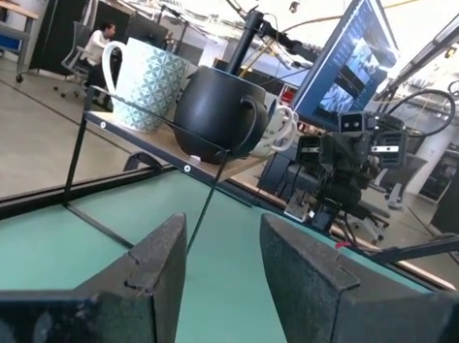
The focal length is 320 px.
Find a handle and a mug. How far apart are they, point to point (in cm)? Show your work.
Handle: pixel (247, 100), depth: about 34.8 cm
Mug: pixel (152, 70), depth: about 37.4 cm
Offset across the image: about 11.7 cm
Depth offset = 37.4 - 34.8 = 2.6 cm
Straight-line distance = sqrt(offset across the image^2 + depth offset^2) = sqrt(11.7^2 + 2.6^2) = 12.0 cm
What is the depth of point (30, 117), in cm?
339.8
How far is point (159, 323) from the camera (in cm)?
6.5
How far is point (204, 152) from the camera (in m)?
0.383
